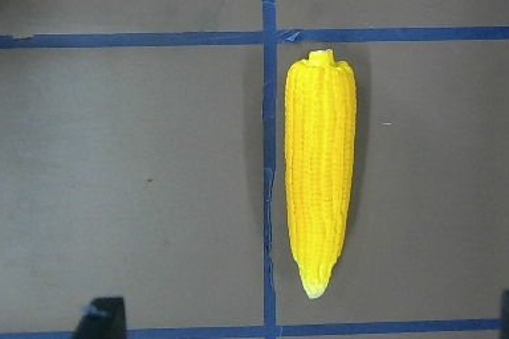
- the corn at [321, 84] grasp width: 4.8 cm
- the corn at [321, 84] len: 18.9 cm
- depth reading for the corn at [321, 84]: 42.5 cm
